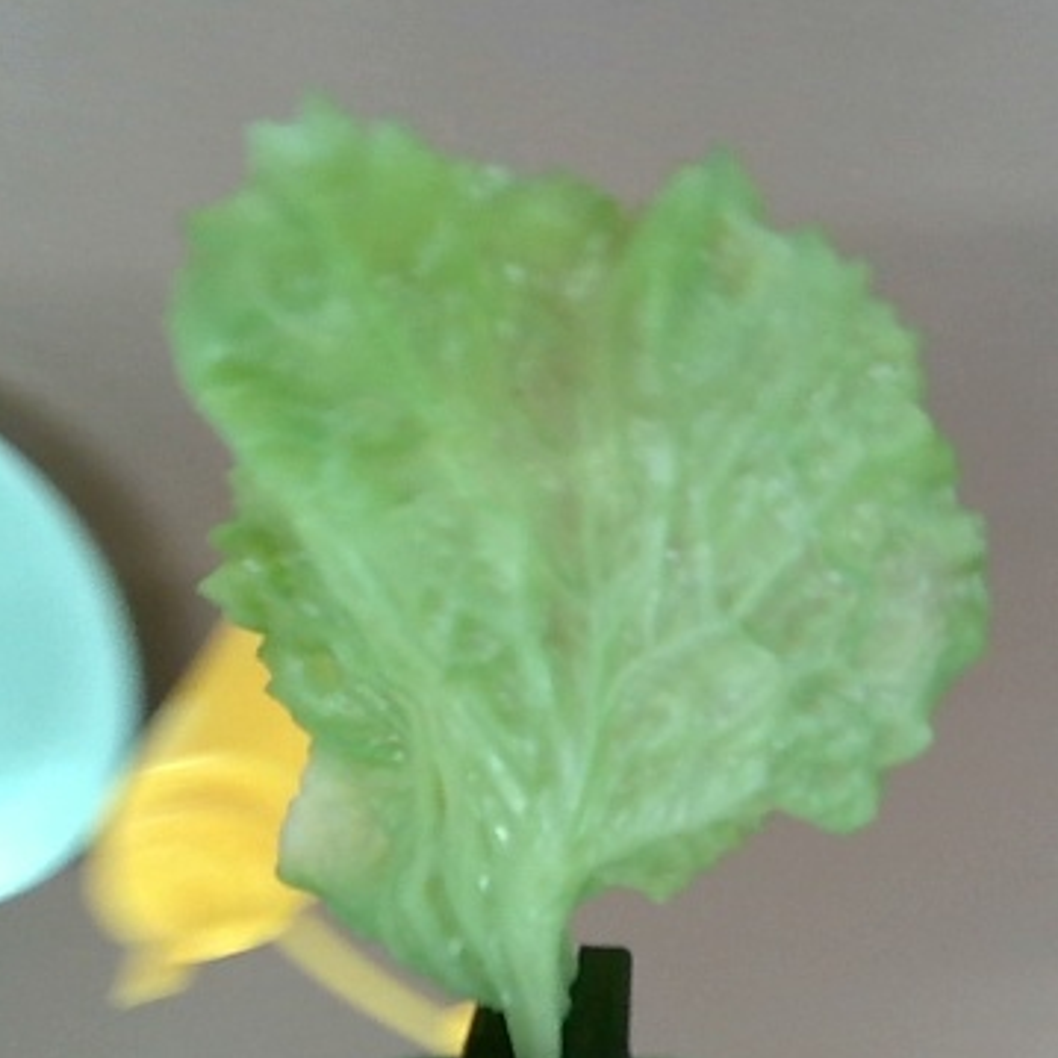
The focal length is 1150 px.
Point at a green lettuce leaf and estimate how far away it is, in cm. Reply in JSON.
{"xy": [596, 540], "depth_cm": 13.6}
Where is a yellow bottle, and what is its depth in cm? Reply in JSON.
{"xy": [184, 891], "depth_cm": 23.3}
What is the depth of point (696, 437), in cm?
13.6
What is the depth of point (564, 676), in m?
0.141
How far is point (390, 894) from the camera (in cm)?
16.1
